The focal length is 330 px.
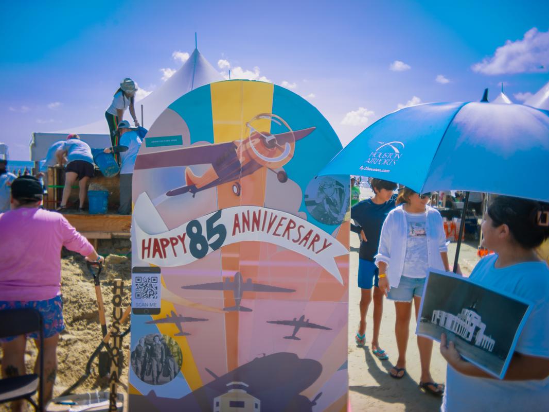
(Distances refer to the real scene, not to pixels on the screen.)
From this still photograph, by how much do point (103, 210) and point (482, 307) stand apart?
570cm

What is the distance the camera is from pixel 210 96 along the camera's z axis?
2.30m

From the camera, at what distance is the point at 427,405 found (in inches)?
118

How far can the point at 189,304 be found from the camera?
2343 millimetres

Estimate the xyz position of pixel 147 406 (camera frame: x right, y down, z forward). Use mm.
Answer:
(-902, 1417, 2359)

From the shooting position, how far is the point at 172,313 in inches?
92.2

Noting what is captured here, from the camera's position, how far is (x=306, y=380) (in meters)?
2.37

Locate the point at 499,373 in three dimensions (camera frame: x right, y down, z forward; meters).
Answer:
(0.92, 0.68, 1.37)

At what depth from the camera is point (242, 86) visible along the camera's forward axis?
2297 mm

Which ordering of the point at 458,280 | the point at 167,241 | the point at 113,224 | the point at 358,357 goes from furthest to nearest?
1. the point at 113,224
2. the point at 358,357
3. the point at 167,241
4. the point at 458,280

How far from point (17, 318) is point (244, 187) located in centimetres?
189

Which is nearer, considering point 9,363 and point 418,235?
point 9,363

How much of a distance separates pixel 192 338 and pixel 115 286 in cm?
75

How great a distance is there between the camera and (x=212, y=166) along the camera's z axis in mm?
2311

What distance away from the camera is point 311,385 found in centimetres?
238

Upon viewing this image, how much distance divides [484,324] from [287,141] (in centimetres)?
153

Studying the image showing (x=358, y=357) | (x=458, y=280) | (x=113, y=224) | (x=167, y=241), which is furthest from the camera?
(x=113, y=224)

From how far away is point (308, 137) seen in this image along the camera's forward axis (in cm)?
234

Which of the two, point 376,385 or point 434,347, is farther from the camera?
point 434,347

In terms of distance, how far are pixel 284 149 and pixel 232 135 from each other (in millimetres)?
373

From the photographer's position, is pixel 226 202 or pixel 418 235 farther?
pixel 418 235

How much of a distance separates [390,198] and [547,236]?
8.44 feet

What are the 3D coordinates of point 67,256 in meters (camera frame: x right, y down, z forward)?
(-3.45, 0.83, 5.53)
